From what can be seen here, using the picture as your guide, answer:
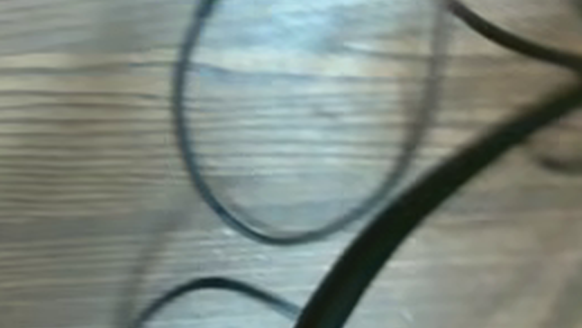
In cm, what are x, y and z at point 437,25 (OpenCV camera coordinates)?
(6.7, -6.3, 34.0)

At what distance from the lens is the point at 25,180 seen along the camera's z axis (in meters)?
0.323

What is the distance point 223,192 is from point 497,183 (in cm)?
13.2

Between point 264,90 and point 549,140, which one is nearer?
point 264,90

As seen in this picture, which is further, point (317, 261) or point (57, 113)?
point (317, 261)

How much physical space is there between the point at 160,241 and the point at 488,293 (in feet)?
0.537

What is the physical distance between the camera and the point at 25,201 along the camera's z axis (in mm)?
324

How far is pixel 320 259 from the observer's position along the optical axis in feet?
1.142

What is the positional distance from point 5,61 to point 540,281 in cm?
27.4

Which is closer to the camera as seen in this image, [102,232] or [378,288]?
[102,232]

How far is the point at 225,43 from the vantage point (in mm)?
327

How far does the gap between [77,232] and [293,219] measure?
0.099 m

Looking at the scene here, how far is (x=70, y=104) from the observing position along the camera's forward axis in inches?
12.64

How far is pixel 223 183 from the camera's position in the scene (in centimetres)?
33.6

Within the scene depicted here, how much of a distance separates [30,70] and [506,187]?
228 mm

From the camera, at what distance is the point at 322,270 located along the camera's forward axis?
34.9 cm

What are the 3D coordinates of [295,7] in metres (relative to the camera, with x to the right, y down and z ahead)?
(0.002, -0.069, 0.329)

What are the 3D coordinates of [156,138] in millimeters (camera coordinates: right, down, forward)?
(-61, -11, 328)

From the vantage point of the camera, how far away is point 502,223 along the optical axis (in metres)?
0.359

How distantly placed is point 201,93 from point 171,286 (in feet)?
0.298

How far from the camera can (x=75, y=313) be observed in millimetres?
335
